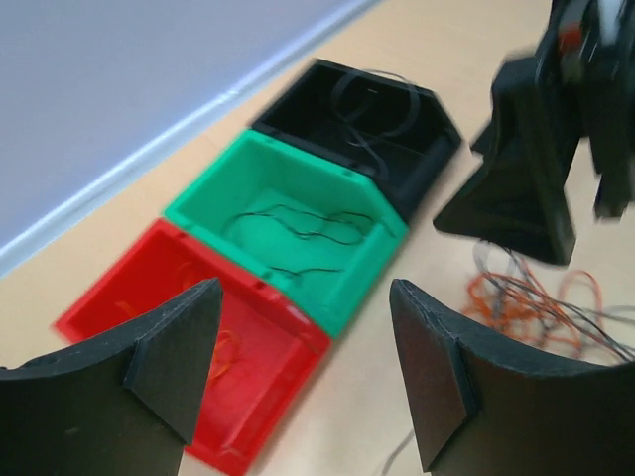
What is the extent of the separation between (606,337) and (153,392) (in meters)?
0.34

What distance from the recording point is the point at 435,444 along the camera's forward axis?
9.3cm

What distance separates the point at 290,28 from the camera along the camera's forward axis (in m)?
0.56

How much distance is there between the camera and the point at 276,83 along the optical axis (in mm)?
538

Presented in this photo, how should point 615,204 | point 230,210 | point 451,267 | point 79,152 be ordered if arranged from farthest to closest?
point 79,152 > point 230,210 > point 451,267 > point 615,204

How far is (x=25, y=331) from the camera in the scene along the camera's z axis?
15.29 inches

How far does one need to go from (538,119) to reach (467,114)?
343 millimetres

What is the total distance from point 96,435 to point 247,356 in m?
0.28

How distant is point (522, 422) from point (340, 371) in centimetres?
28.0

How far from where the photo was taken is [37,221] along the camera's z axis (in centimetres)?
46.8

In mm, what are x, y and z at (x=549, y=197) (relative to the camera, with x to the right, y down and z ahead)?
(96, -19, 161)

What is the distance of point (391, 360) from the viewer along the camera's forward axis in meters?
0.32

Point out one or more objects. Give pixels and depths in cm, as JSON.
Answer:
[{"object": "red bin", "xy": [174, 273], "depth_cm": 36.6}]

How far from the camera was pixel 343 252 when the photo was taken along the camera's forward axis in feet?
1.24

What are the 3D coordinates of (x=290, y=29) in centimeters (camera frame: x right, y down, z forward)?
(-4.4, -31.5, 56.6)

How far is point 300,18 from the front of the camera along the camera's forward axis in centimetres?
56.7

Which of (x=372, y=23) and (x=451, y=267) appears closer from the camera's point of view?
(x=451, y=267)

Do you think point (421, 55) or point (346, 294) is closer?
point (346, 294)
